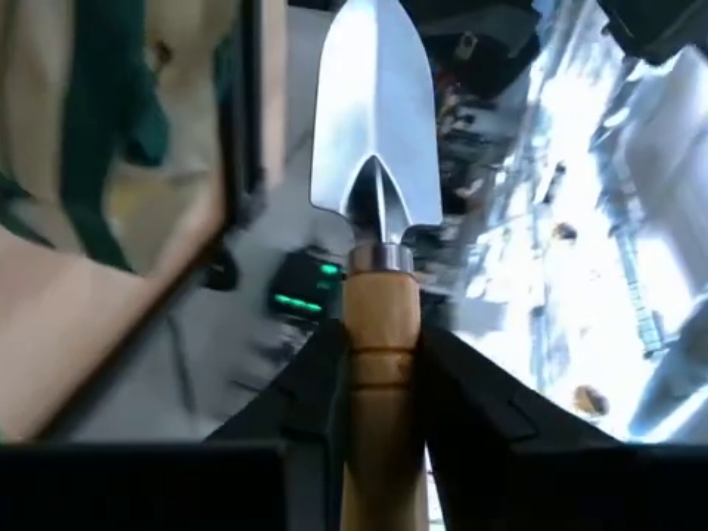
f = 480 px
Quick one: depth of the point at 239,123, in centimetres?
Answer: Approximately 52.3 centimetres
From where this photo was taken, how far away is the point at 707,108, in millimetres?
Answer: Approximately 3159 millimetres
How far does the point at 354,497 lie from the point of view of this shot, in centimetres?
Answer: Approximately 9.1 centimetres
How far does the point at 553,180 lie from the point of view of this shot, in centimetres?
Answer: Approximately 444.4 centimetres
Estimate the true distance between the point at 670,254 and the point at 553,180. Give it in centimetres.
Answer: Approximately 145.0 centimetres
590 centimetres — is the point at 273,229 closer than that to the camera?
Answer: Yes
